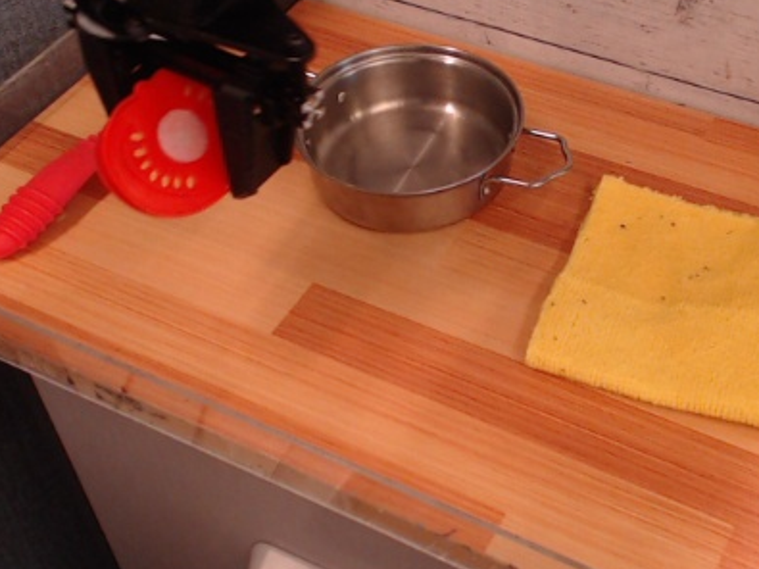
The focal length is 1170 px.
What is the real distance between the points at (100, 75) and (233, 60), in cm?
5.2
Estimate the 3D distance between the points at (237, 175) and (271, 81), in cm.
4.1
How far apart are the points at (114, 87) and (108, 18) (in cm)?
2.4
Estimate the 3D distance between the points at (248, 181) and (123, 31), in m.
0.066
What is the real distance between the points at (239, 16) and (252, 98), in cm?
2.7
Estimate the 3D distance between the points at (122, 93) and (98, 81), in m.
0.009
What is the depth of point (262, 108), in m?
0.377
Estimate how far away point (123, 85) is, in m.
0.407
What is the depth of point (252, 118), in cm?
37.5
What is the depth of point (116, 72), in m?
0.400
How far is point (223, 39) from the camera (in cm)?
36.4
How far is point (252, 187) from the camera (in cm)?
40.1
